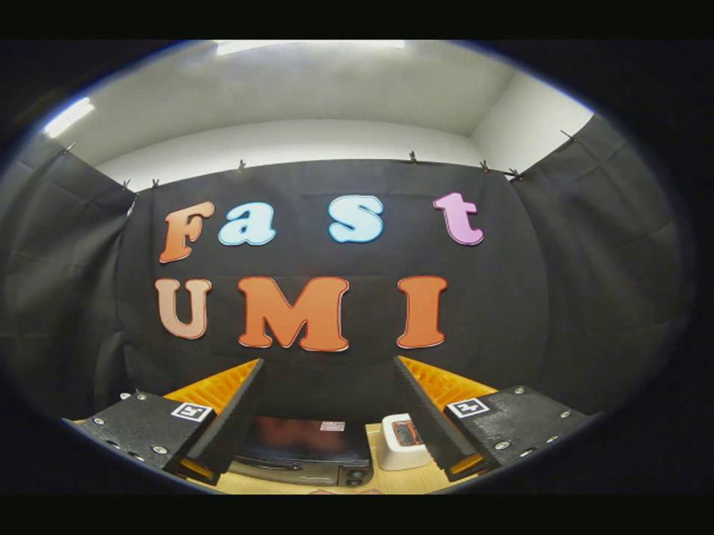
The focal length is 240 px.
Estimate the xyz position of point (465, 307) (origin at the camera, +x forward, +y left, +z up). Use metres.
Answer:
(0.823, -0.404, -0.161)

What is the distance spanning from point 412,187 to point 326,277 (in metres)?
0.55

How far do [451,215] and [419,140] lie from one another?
1.87 meters

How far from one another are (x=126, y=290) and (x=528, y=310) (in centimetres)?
185.1

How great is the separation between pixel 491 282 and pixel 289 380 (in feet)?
2.82

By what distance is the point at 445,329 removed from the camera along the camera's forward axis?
798 millimetres

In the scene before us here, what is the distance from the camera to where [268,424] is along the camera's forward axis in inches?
20.63

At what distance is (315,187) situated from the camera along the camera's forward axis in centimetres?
92.6

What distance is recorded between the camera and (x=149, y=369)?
0.70m

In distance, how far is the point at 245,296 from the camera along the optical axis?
2.620 feet

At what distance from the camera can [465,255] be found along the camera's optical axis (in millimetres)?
875

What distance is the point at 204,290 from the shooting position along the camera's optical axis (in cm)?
79.6

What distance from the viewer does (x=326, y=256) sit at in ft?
2.77

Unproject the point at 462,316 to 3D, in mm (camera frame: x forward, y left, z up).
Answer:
(813, -391, -200)

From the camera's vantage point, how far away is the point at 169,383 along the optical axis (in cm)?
69.8

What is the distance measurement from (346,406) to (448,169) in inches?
47.42

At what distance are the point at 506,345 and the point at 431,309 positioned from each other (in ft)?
1.30

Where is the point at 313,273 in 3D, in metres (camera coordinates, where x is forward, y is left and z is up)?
(0.826, 0.149, -0.025)
